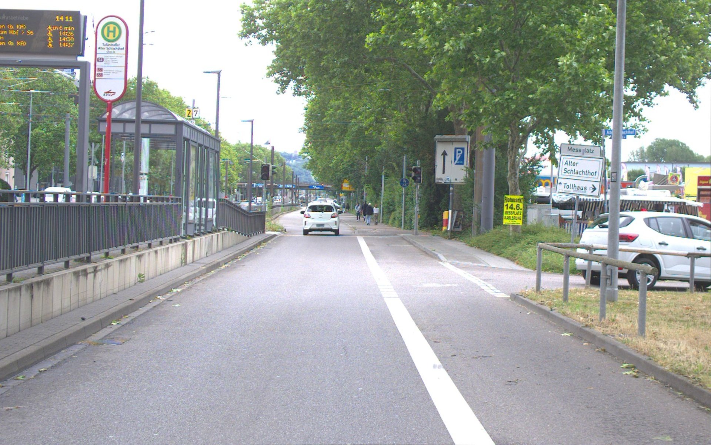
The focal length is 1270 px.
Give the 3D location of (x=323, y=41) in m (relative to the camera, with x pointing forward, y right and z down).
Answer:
(52.69, -1.25, -7.28)

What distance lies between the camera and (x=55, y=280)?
14291 mm

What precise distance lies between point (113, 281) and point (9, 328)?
557cm

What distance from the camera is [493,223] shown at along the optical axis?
47125mm

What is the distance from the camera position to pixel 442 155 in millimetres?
62948

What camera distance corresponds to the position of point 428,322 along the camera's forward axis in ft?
53.0

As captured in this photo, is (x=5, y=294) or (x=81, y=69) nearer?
(x=5, y=294)

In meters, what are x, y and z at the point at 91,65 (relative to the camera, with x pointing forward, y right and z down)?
(17.53, -3.62, -2.08)

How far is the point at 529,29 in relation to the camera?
120 feet

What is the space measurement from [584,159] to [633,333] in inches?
719

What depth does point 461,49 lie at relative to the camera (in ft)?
115

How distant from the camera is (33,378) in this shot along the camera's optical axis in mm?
10969

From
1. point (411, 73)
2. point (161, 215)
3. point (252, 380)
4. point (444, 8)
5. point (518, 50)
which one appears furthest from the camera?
point (411, 73)

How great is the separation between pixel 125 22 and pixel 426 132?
159ft

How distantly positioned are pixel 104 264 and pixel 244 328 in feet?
10.7

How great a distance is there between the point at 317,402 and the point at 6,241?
4535mm

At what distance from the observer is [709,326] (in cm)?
1524

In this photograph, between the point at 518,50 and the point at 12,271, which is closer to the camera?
the point at 12,271

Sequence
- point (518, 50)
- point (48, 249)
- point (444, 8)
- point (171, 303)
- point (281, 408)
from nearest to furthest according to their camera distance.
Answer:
point (281, 408) < point (48, 249) < point (171, 303) < point (444, 8) < point (518, 50)

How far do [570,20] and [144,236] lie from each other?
18449mm

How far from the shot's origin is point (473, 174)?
52.7 m

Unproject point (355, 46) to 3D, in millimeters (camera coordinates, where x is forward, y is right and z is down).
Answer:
(50749, 102, -6814)
